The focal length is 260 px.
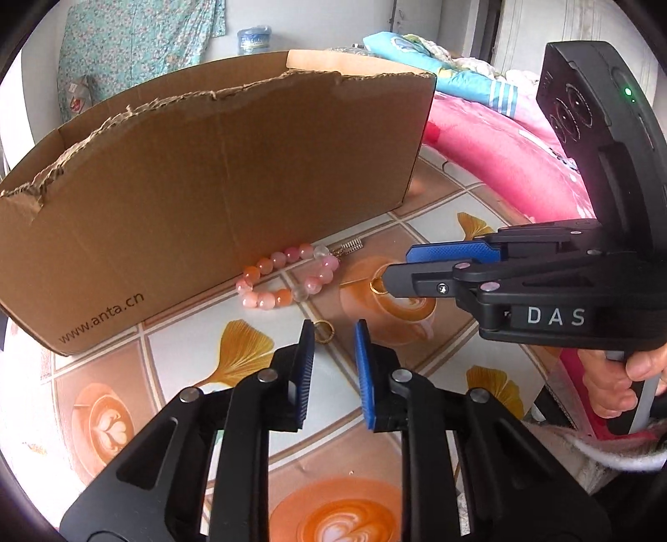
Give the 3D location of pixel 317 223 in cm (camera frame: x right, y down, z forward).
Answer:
(-1.1, -2.7, 16.4)

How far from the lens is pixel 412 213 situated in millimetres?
207

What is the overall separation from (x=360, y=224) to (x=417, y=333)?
0.093m

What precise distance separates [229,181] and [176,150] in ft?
0.101

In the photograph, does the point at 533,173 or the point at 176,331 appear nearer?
the point at 176,331

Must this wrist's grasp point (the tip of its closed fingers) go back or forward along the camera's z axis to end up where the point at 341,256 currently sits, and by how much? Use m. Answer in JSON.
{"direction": "forward", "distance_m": 0.040}

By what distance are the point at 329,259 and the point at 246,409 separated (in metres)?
0.110

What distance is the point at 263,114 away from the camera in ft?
0.298

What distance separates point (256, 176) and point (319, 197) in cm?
4.6

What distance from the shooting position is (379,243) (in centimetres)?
18.2

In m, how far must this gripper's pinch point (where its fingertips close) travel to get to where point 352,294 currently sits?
0.029

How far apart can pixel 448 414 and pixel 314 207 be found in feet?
0.422

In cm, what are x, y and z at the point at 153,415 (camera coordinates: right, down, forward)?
(-9.6, 7.9, 9.1)

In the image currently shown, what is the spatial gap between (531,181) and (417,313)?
10.83 inches

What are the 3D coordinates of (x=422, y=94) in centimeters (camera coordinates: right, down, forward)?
(5.5, -10.9, 13.0)

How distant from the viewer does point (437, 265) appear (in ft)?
0.382

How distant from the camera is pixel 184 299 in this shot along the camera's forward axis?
5.42 inches

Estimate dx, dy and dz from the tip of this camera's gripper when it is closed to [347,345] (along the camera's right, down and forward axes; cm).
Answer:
(0.6, 0.8, 0.0)

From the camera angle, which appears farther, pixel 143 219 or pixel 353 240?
pixel 353 240

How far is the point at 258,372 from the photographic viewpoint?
3.08 inches

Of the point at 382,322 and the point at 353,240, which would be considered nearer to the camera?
the point at 382,322

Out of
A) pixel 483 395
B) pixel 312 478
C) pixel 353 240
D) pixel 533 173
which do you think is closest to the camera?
pixel 483 395

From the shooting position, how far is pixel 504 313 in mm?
72

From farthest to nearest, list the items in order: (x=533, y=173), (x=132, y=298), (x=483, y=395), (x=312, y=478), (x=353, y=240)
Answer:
(x=533, y=173), (x=353, y=240), (x=132, y=298), (x=312, y=478), (x=483, y=395)

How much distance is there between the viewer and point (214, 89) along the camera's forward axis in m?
0.222

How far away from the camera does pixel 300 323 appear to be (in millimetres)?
137

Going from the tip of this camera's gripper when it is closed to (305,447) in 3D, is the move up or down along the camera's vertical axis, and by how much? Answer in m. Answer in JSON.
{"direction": "down", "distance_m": 0.048}
